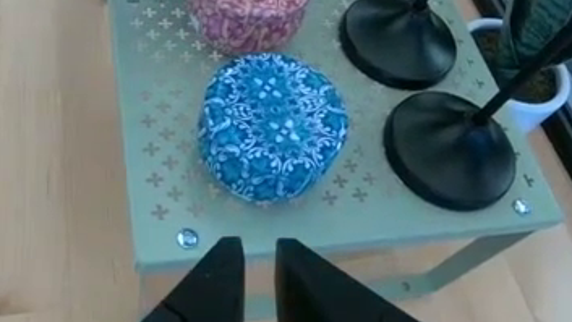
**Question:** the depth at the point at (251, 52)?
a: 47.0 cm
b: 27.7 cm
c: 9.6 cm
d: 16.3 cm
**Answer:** b

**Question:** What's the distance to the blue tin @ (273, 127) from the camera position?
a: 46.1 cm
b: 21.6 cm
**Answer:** b

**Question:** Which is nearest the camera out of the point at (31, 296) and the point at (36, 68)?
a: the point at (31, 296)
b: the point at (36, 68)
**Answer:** a

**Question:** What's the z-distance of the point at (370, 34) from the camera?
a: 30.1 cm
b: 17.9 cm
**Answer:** a

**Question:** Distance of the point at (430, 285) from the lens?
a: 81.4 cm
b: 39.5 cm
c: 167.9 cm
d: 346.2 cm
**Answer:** b

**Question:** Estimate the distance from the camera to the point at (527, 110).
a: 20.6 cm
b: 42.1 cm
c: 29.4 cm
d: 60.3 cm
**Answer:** b

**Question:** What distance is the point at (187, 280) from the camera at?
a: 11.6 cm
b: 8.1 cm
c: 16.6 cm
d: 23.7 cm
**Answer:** b

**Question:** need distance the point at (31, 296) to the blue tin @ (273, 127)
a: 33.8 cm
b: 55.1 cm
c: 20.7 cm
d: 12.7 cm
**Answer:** c

